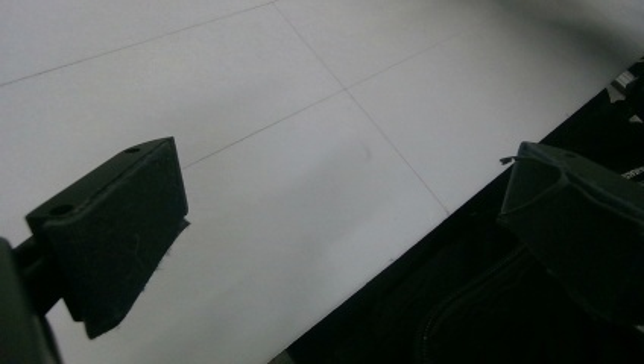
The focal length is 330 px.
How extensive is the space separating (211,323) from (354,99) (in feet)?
0.53

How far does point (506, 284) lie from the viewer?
0.679 feet

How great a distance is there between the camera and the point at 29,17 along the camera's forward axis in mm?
198

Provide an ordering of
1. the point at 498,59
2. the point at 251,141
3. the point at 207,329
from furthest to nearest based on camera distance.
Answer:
the point at 498,59, the point at 251,141, the point at 207,329

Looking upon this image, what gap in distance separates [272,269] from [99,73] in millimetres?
154

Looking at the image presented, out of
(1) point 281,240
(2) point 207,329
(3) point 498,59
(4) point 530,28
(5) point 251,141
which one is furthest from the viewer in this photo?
(4) point 530,28

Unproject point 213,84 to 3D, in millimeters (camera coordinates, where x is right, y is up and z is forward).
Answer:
(-68, 62, 206)

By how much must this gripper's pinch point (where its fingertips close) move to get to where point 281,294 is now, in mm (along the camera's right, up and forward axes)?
(-25, -61, 55)

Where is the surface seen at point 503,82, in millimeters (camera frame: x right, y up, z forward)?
(147, 81, 265)

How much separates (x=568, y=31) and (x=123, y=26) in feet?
1.27

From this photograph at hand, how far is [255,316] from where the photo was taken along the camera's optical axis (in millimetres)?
156

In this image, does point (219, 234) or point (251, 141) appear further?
point (251, 141)

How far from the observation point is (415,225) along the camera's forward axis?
7.67 inches

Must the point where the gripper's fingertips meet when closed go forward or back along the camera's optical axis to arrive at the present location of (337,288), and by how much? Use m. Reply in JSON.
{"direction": "forward", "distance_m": 0.062}

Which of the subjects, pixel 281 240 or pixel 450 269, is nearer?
pixel 281 240

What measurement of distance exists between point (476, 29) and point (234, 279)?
28.3 centimetres

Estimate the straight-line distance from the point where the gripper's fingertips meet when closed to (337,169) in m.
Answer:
0.09

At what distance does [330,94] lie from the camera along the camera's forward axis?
22.2 cm

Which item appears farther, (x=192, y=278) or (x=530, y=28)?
(x=530, y=28)

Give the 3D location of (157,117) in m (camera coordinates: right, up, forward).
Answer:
(-0.095, 0.037, 0.189)

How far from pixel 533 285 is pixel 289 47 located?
0.23 m

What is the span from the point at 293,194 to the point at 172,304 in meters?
0.08

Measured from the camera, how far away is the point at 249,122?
7.90 inches

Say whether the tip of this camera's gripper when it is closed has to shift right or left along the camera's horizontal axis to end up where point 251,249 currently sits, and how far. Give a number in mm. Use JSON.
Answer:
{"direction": "left", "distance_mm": 41}

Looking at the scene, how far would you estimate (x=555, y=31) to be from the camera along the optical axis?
313 millimetres

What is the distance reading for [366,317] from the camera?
17.1 cm

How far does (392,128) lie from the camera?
0.727 feet
